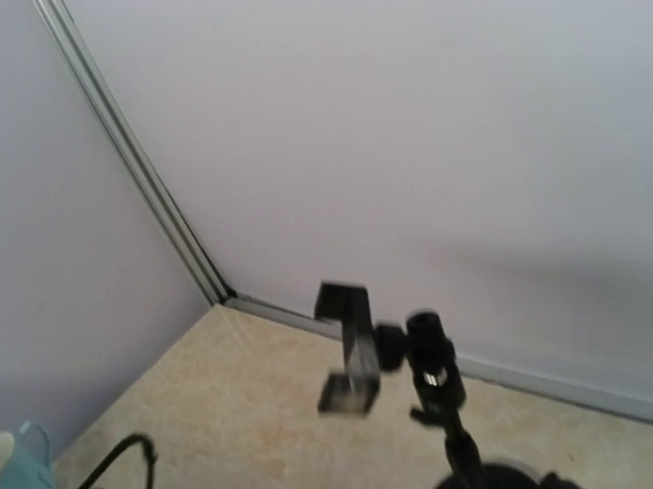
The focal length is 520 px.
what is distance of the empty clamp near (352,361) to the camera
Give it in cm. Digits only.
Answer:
23.8
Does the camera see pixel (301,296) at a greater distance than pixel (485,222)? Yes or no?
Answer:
yes
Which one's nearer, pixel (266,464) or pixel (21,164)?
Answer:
pixel (266,464)
